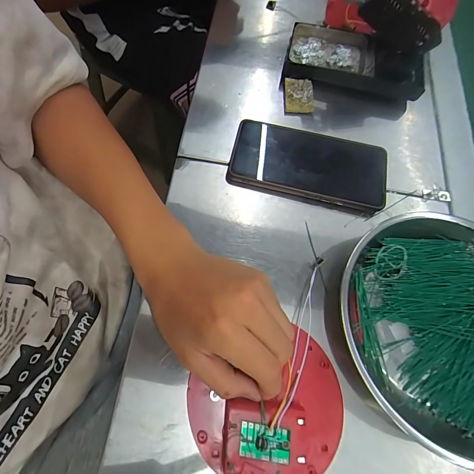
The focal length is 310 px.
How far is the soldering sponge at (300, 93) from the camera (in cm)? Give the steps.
Edges: (298, 79), (298, 114)
True size across the line of sight ~ 4.3 cm
Size in pixels = 114 - 79 = 35 px
Distance = focal length * true size / size in pixels = 310 * 4.3 / 35 = 38.1 cm
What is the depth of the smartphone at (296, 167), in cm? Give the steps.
Edges: (231, 151), (386, 185)
True size across the line of sight ~ 17.3 cm
Size in pixels = sqrt((386 - 231)**2 + (185 - 151)**2) = 159 px
Distance = focal length * true size / size in pixels = 310 * 17.3 / 159 = 33.7 cm
